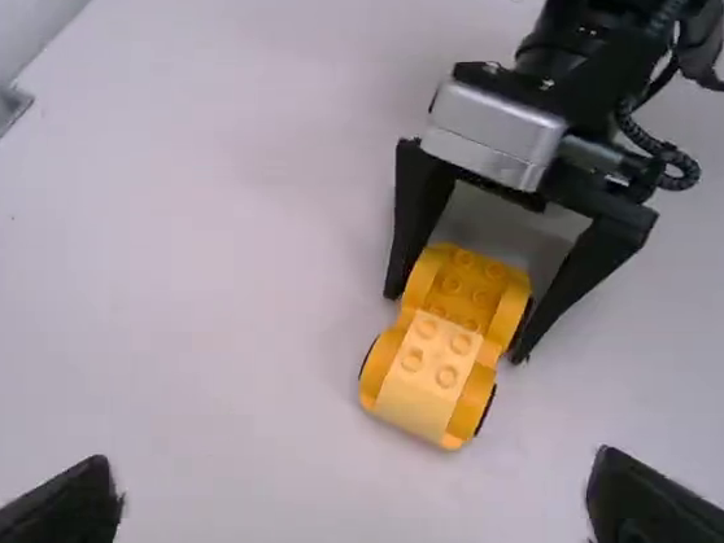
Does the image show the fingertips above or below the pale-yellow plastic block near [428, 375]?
below
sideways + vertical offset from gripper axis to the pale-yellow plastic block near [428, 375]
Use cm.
3.3 to the right / 5.2 down
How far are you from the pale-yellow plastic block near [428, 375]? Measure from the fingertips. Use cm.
12.4
